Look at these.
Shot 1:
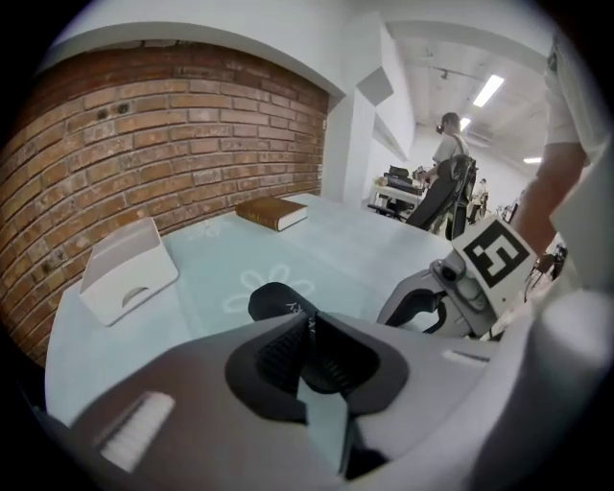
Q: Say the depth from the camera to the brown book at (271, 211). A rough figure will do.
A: Along the camera's viewing axis, the brown book at (271, 211) is 17 inches out.
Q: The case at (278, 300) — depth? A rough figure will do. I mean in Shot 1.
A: The distance between the lens and the case at (278, 300) is 7 inches.
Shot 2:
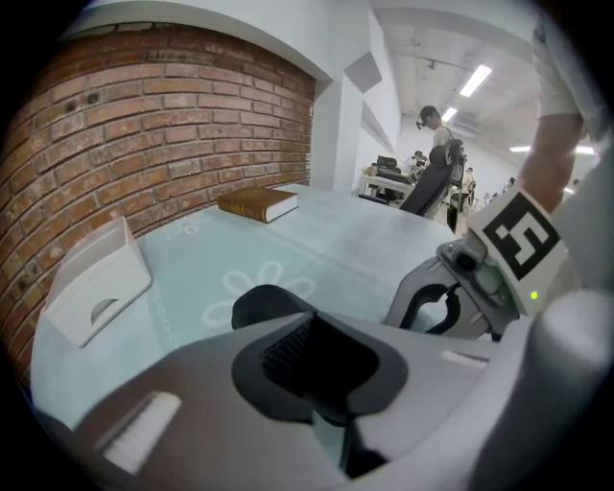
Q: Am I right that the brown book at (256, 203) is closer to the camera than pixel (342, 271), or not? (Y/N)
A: N
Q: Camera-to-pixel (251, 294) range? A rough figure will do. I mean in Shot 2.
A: From where the picture was taken, pixel (251, 294) is about 5 inches away.
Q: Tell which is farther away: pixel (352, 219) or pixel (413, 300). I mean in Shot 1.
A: Given pixel (352, 219) and pixel (413, 300), the farther one from the lens is pixel (352, 219).
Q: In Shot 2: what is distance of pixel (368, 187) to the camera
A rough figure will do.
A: In camera coordinates, pixel (368, 187) has a depth of 61 inches.
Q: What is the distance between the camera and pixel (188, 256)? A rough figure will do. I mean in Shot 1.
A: The range from the camera to pixel (188, 256) is 12 inches.
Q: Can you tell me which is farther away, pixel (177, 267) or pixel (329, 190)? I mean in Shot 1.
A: Of pixel (177, 267) and pixel (329, 190), the more remote from the camera is pixel (329, 190).
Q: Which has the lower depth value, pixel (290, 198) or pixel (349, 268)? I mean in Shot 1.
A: When pixel (290, 198) and pixel (349, 268) are compared by distance to the camera, the closer is pixel (349, 268).
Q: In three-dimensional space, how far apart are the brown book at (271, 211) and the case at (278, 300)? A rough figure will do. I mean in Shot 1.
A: distance from the brown book at (271, 211) to the case at (278, 300) is roughly 13 inches
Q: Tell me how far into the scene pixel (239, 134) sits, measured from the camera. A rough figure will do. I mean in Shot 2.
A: From the lens, pixel (239, 134) is about 19 inches away.
